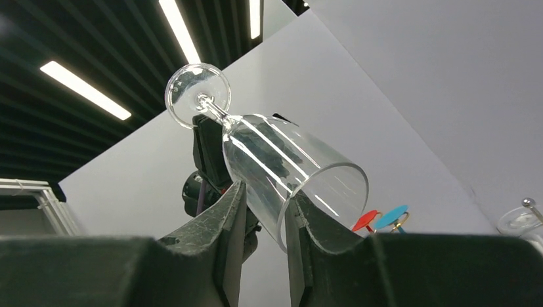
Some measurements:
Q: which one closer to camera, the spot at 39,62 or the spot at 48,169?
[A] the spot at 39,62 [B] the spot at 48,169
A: A
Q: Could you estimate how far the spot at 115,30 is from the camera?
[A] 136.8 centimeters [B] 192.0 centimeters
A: B
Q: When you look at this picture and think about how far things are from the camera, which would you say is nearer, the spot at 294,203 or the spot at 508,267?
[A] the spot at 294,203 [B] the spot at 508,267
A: B
